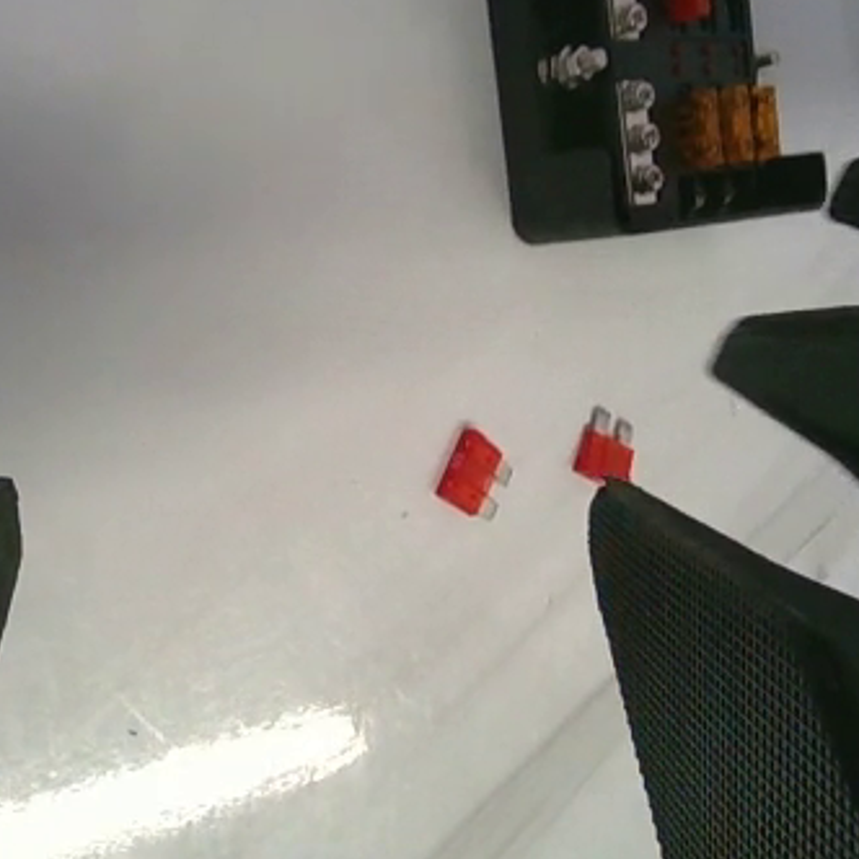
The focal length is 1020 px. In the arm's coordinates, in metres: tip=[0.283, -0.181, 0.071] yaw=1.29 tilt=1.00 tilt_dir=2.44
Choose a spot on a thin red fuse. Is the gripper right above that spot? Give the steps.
Thin red fuse: pixel (477, 464)
Spot straight below the gripper: (102, 461)
Offset right in the picture ≈ 0.096 m
Offset up in the picture ≈ -0.006 m
Picture right, in the arm's axes = (cos(yaw), sin(yaw)) = (cos(1.29), sin(1.29)) = (0.277, 0.961)
Picture up, in the arm's axes = (-sin(yaw), cos(yaw)) = (-0.961, 0.277)
Move = offset right × picture right + offset up × picture up = 0.096 × (0.277, 0.961) + (-0.006) × (-0.961, 0.277) = (0.032, 0.091) m
Target = tip + move = (0.283, -0.181) + (0.032, 0.091) = (0.315, -0.090) m
Distance to move = √(0.032² + 0.091²) = 0.096 m
Lined up (within 0.02 m)? 0.096 ≥ 0.02, so no
